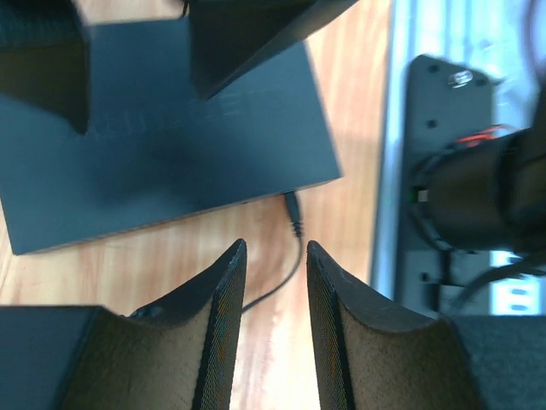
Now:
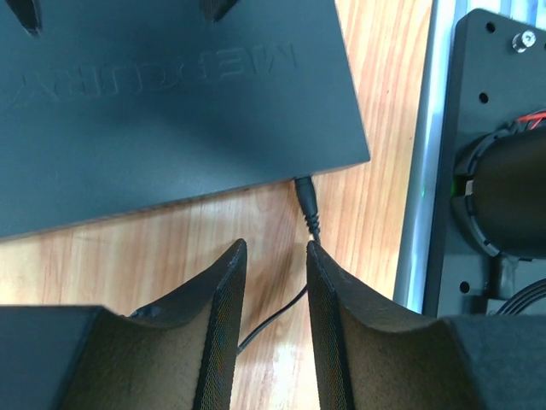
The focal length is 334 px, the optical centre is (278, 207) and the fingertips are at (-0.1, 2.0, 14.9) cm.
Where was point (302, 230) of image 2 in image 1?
[290, 234]
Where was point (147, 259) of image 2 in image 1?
[165, 262]
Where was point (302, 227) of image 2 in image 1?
[290, 231]
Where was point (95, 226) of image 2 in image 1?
[122, 237]
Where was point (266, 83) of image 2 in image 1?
[259, 119]
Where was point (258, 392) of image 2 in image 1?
[257, 370]
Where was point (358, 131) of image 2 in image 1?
[333, 153]
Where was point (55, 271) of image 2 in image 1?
[91, 274]
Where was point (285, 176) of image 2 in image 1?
[275, 191]
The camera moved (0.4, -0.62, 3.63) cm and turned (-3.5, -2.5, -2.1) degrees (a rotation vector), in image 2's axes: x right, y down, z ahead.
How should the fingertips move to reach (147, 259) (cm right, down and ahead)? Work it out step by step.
Match in image 1: (165, 262)
Lens distortion: small
With the camera's turn undone = (165, 262) rotated by (3.5, 2.5, 2.1) degrees = (180, 237)
Shift in x = 180 − 147 = 33 px
Pixels from centre = 180 − 278 = -98 px
Depth = (focal length × move right − pixels from centre × move ahead) ÷ shift = (334 × 0.4 − (-98) × 3.63) ÷ 33 = (133.6 − (-355.74)) ÷ 33 = 489.34 ÷ 33 = 14.8 cm
Right of the camera = (x − centre x) × depth ÷ focal length = (147 − 278) × 14.8 ÷ 334 = -5.8 cm
Down from the camera = (y − centre y) × depth ÷ focal length = (259 − 207) × 14.8 ÷ 334 = 2.3 cm
From the fingertips = (right, down, depth) − fingertips = (-5.8, 2.3, 14.8) − (-0.1, 2.0, 14.9) = (-5.7, 0.3, -0.1) cm
If I closed now, would that point be between the fingertips? no
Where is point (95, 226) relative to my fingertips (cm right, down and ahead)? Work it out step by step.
Match in image 1: (122, 237)
Lens distortion: small
With the camera's turn undone = (122, 237) rotated by (3.5, 2.5, 2.1) degrees = (139, 211)
Shift in x = 139 − 95 = 44 px
Pixels from centre = 139 − 278 = -139 px
Depth = (focal length × move right − pixels from centre × move ahead) ÷ shift = (334 × 0.4 − (-139) × 3.63) ÷ 44 = (133.6 − (-504.57)) ÷ 44 = 638.17 ÷ 44 = 14.5 cm
Right of the camera ≈ -8.1 cm
Down from the camera ≈ 0.8 cm
From the fingertips = (right, down, depth) − fingertips = (-8.1, 0.8, 14.5) − (-0.1, 2.0, 14.9) = (-8.0, -1.2, -0.4) cm
If I closed now, would that point be between the fingertips? no
